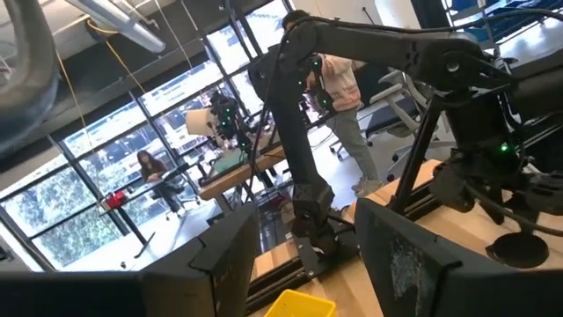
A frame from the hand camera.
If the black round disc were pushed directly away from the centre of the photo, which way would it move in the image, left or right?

right

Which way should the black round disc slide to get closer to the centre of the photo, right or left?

left

